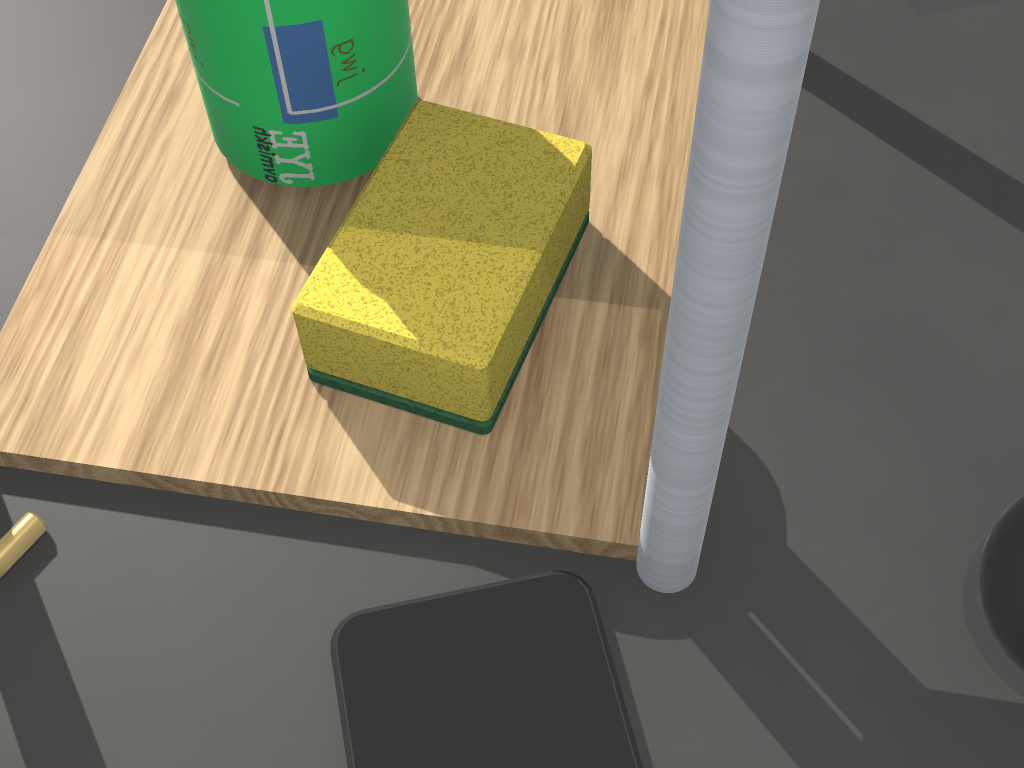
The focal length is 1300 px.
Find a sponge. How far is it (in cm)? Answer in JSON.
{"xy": [446, 266], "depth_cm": 36.4}
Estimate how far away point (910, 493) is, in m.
0.370
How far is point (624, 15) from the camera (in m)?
0.477
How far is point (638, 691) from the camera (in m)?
0.338
